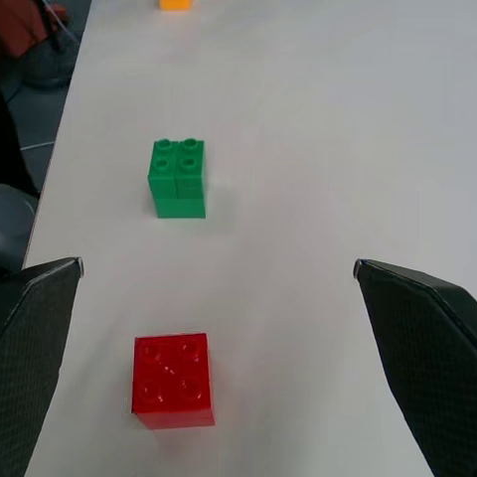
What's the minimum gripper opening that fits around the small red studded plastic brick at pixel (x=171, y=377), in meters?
~0.029 m

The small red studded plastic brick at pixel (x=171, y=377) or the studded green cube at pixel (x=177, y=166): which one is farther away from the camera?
the studded green cube

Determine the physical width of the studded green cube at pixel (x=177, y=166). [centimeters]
~3.0 cm

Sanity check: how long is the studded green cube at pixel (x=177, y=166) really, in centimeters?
~4.4 cm

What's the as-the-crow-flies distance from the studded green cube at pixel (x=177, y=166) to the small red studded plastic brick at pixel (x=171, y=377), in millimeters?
~114 mm

